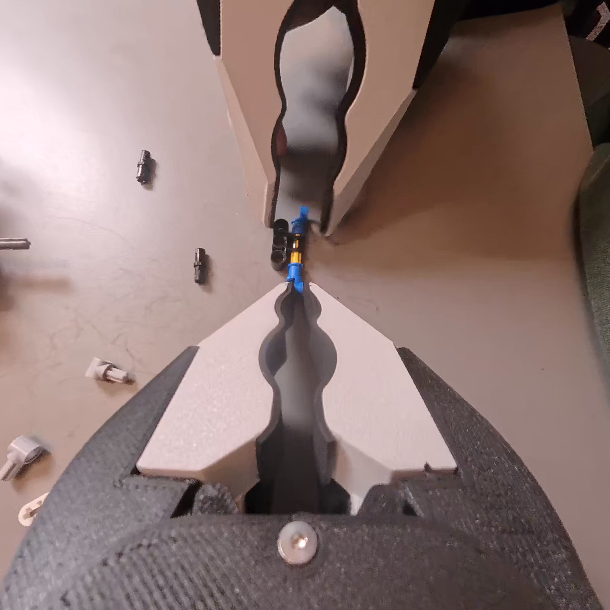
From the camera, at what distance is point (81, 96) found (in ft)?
0.58

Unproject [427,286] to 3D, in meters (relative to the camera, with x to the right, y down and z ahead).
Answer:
(0.060, -0.008, 0.163)

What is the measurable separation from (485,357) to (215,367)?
0.13 metres

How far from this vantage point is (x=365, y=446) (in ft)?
0.22

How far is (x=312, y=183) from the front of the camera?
0.573 ft

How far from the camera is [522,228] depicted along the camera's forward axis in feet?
0.58

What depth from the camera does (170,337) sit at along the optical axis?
5.68 inches

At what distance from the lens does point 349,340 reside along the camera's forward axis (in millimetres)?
99

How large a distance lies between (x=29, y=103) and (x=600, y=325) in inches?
11.84

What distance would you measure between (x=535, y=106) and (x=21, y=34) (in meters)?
0.30

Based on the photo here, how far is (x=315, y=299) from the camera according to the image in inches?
4.69

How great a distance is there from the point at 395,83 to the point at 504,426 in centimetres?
14.6

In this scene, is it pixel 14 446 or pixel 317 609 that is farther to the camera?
pixel 14 446

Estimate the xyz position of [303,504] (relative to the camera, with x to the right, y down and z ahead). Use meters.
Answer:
(-0.001, 0.080, 0.129)

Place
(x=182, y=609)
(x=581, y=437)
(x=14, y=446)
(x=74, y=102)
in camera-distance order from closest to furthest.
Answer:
(x=182, y=609) < (x=14, y=446) < (x=581, y=437) < (x=74, y=102)

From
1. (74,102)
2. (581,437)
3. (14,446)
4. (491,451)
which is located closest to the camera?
(491,451)

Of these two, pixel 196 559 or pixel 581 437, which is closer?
pixel 196 559

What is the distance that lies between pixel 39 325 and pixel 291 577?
0.15 meters

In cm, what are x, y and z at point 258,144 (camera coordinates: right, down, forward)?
(-1.8, -6.1, 12.7)

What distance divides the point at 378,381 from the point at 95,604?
66 mm

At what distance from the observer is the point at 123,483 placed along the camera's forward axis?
60 mm

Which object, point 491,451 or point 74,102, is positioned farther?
point 74,102

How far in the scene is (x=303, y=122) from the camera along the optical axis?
186 mm
